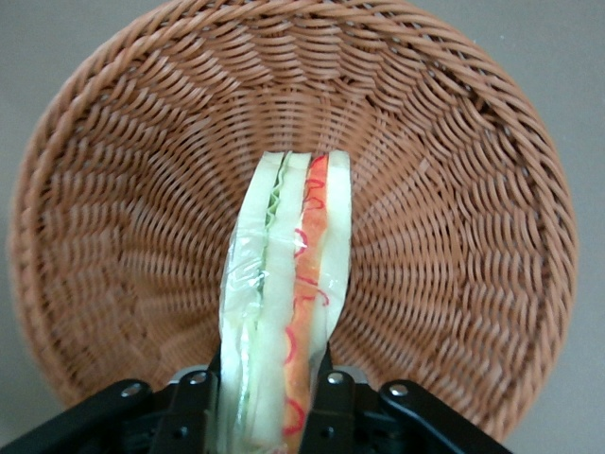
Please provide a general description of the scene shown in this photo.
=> A black gripper holds a sandwich in clear wrapping, with white bread and green and orange fillings visible. Behind it is a round, brown wicker basket resting on a plain grey surface.
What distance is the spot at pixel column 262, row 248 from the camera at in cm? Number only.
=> 15.3
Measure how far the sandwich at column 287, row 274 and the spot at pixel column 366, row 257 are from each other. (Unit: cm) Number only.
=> 9.7
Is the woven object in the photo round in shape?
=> Yes, the woven object is round.
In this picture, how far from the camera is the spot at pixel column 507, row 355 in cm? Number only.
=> 20.5
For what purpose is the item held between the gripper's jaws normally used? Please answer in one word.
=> Eating
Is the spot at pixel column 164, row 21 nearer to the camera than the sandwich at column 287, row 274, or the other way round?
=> sandwich at column 287, row 274
